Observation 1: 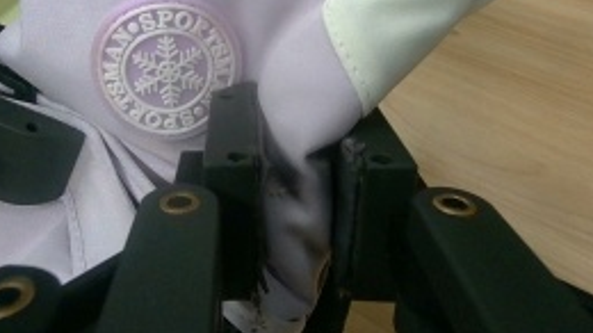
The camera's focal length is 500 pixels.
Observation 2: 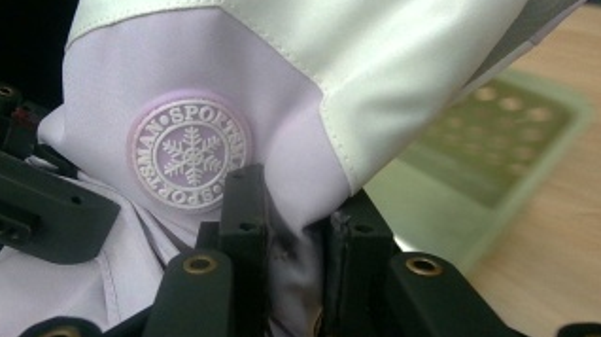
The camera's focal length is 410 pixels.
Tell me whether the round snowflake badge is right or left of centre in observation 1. left
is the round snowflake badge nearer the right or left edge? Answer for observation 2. left
